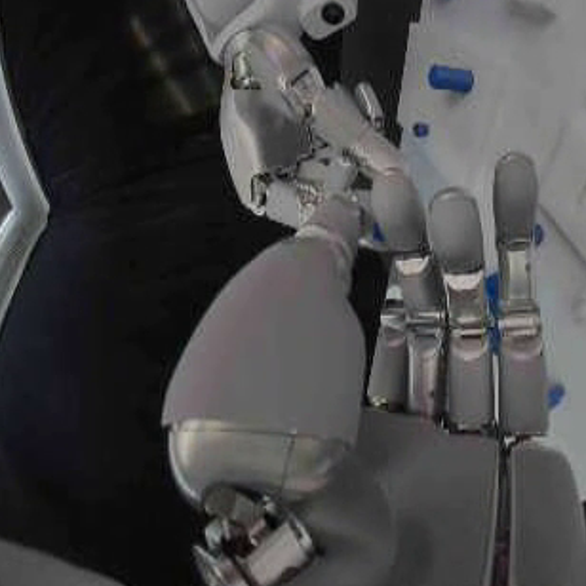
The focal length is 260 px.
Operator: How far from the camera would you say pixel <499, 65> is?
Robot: 11.1 cm
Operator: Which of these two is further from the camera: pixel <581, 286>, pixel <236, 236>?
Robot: pixel <236, 236>
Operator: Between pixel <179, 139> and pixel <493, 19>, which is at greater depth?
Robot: pixel <179, 139>
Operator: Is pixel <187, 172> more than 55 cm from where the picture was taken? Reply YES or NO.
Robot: YES
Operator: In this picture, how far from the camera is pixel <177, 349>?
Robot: 70.3 cm
